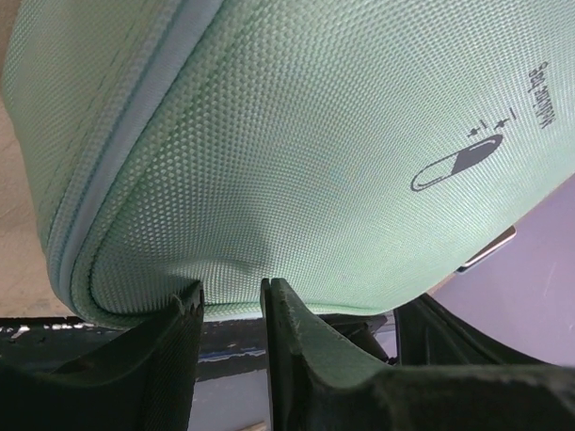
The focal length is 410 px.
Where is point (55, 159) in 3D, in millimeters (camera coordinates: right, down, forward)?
(-61, -15, 101)

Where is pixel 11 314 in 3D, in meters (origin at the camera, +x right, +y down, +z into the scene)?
(-0.158, 0.057, 0.219)

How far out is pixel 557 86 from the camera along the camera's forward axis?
0.560ft

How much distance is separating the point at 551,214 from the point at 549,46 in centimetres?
70.6

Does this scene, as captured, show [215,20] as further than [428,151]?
No

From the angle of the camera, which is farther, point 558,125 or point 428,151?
point 558,125

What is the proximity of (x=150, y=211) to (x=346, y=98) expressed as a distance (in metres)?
0.062

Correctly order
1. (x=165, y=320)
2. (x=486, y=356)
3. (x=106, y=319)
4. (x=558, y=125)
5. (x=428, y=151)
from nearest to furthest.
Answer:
1. (x=165, y=320)
2. (x=106, y=319)
3. (x=428, y=151)
4. (x=558, y=125)
5. (x=486, y=356)

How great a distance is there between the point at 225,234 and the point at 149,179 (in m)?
0.037

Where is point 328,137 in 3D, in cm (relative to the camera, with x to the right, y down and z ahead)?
(1.2, -2.3, 12.1)

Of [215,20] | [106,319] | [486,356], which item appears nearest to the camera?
[215,20]

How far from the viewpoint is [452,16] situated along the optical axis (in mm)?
113

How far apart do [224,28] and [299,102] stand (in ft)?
0.098

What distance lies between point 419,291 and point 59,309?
0.232 meters

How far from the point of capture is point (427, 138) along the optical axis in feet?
0.489

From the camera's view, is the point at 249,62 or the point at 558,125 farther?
the point at 558,125

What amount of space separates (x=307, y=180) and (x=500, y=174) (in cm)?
12.3

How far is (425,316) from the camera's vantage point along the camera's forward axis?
0.974 feet

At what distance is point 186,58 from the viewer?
8.3 cm

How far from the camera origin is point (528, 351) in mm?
731

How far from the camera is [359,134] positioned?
0.419 ft

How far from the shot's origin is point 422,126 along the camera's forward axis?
0.142m

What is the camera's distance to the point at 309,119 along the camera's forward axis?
4.41 inches
